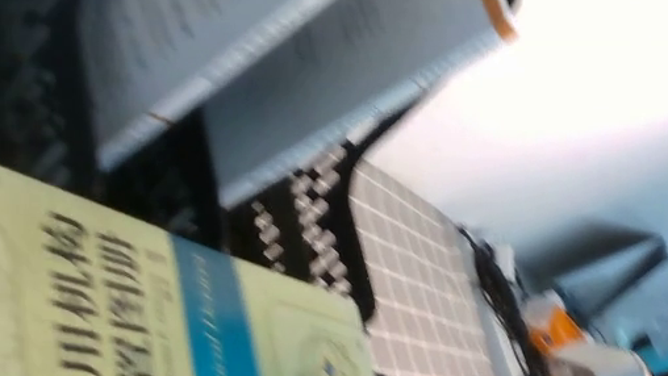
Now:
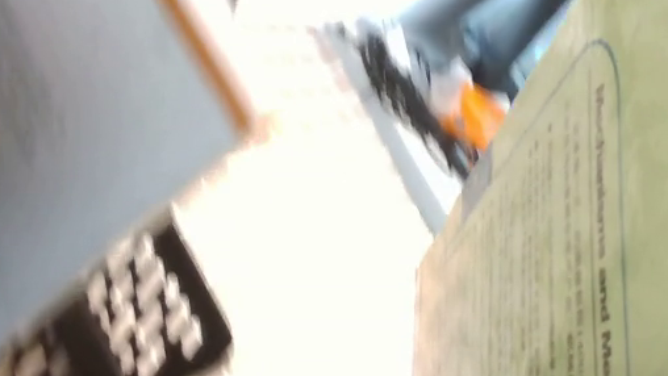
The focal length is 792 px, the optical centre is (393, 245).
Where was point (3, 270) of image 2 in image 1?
[301, 126]
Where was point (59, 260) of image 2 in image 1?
[346, 120]
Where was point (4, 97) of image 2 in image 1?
[346, 15]
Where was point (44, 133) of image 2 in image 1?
[366, 37]
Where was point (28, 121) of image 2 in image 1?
[357, 30]
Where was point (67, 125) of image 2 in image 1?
[384, 33]
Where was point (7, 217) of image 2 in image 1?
[318, 91]
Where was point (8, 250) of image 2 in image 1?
[311, 112]
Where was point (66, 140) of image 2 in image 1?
[380, 41]
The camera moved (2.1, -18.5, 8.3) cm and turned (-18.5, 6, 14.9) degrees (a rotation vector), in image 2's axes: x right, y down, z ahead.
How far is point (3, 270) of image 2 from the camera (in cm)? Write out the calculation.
Same point in image 1: (301, 126)
Lens distortion: small
Corrected for the turn = (301, 126) rotated by (18.5, -6, -14.9) degrees = (134, -117)
Shift in y = -117 - 270 = -387 px
Pixels from centre = -117 - 245 = -362 px
Depth = (focal length * move down - pixels from centre * move ahead) / shift = (792 * (-18.5) - (-362) * 8.3) / (-387) = (-14652 - (-3004.6)) / (-387) = -11647.4 / (-387) = 30.1 cm
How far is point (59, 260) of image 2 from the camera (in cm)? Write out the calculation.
Same point in image 1: (346, 120)
Lens distortion: small
Corrected for the turn = (346, 120) rotated by (18.5, -6, -14.9) degrees = (182, -137)
Shift in y = -137 - 260 = -397 px
Pixels from centre = -137 - 245 = -382 px
Depth = (focal length * move down - pixels from centre * move ahead) / shift = (792 * (-18.5) - (-382) * 8.3) / (-397) = (-14652 - (-3170.6)) / (-397) = -11481.4 / (-397) = 28.9 cm
